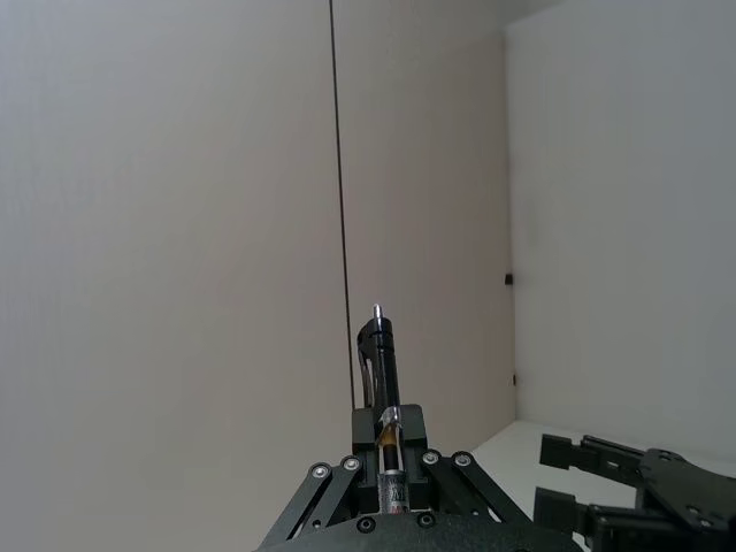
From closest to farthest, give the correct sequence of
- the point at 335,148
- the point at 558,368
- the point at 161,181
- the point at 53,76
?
the point at 53,76
the point at 161,181
the point at 335,148
the point at 558,368

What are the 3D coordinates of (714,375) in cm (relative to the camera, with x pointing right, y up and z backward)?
(48.8, -15.1, -63.5)

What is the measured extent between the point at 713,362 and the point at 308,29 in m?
0.687

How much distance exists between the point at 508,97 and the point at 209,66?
559mm

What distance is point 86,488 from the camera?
0.303 m

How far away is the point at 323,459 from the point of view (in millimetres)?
466

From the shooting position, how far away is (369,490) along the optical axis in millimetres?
144

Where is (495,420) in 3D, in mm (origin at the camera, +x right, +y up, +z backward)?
(210, -254, -759)

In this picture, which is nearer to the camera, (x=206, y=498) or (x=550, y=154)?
(x=206, y=498)

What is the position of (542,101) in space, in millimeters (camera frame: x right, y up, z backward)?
(282, 274, -739)

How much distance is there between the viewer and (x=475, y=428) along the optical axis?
0.708m

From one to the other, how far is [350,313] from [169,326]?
7.93 inches

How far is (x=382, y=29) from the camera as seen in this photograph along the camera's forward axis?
0.535 m

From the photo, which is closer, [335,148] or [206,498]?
[206,498]

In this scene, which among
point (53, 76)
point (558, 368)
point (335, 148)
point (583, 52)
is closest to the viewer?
point (53, 76)

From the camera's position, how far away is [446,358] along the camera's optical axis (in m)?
0.646

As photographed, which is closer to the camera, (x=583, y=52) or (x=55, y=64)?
(x=55, y=64)

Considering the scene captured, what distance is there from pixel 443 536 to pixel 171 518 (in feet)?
1.056

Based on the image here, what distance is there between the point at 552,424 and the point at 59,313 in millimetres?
758

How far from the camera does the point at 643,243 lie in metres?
0.672

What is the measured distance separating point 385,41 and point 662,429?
69.0 centimetres

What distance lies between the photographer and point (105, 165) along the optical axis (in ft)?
1.029

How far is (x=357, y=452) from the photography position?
0.157 m
